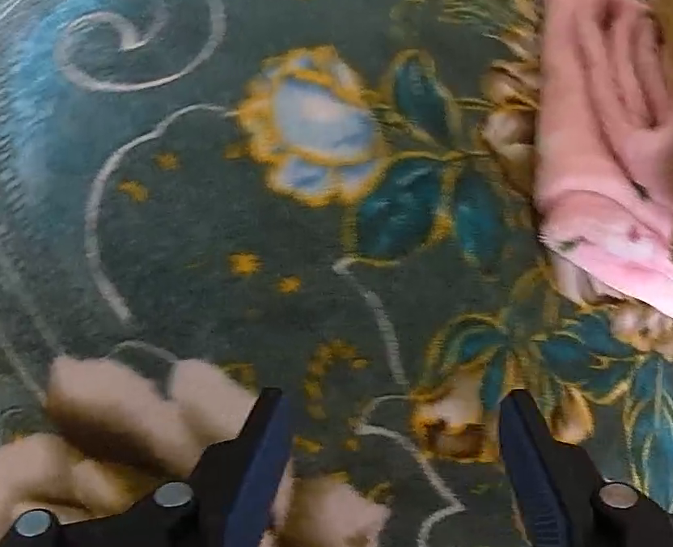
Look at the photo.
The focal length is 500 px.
Looking at this photo, what's the depth of the spot at (387, 252)?
Approx. 22.1 cm.
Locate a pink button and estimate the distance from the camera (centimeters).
Pink button not visible.
How far does the camera sit from the spot at (664, 294)?
Approx. 25.6 cm.
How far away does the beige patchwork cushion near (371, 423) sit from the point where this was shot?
Not in this picture.
If I'm looking through this camera, how far away is the folded pink garment?
Approx. 21.9 cm.
Find a patterned teal bedspread and give the pixel.
(74, 150)
